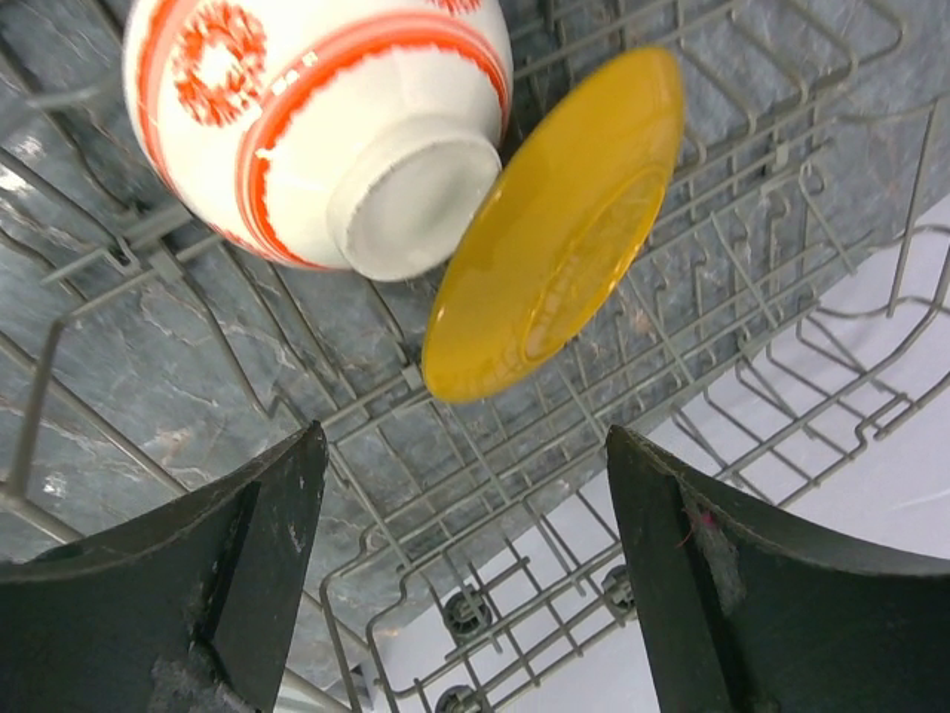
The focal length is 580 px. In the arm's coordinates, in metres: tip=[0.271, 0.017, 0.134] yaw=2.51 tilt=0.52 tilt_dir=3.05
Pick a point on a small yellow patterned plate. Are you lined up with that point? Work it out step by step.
Small yellow patterned plate: at (566, 219)
Spot straight below the gripper: (334, 258)
Gap right in the image: about 0.055 m
Gap up in the image: about 0.035 m
Image right, in the arm's axes = (cos(yaw), sin(yaw)) = (cos(2.51), sin(2.51)) = (-0.807, 0.590)
Image up, in the arm's axes = (-sin(yaw), cos(yaw)) = (-0.590, -0.807)
Move = gap right * image right + gap up * image up = 0.055 * (-0.807, 0.590) + 0.035 * (-0.590, -0.807) = (-0.065, 0.004) m
Target = tip + move = (0.271, 0.017) + (-0.065, 0.004) = (0.206, 0.021) m
Length of the move = sqrt((-0.065)^2 + 0.004^2) = 0.065 m
Lined up (within 0.02 m)? 0.065 >= 0.02, so no
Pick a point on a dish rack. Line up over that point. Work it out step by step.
Dish rack: at (437, 486)
Spot straight below the gripper: (334, 258)
Gap right in the image: about 0.039 m
Gap up in the image: about -0.152 m
Image right, in the arm's axes = (cos(yaw), sin(yaw)) = (cos(2.51), sin(2.51)) = (-0.807, 0.590)
Image up, in the arm's axes = (-sin(yaw), cos(yaw)) = (-0.590, -0.807)
Move = gap right * image right + gap up * image up = 0.039 * (-0.807, 0.590) + (-0.152) * (-0.590, -0.807) = (0.058, 0.146) m
Target = tip + move = (0.271, 0.017) + (0.058, 0.146) = (0.329, 0.163) m
Length of the move = sqrt(0.058^2 + 0.146^2) = 0.157 m
Lined up before the move (within 0.02 m)? 0.157 >= 0.02, so no
